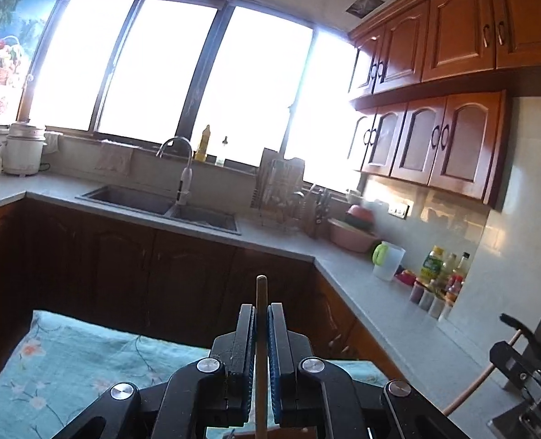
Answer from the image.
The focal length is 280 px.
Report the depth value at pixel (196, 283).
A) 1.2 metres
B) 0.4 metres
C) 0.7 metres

A

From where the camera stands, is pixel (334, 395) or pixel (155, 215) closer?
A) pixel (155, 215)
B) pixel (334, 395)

B

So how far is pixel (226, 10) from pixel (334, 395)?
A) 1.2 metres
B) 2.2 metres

B

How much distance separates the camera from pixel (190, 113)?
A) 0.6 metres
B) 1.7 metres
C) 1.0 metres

B

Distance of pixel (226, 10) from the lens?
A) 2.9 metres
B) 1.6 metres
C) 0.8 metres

B

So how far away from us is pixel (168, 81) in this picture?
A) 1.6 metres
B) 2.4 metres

A

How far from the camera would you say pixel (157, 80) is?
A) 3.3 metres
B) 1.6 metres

B

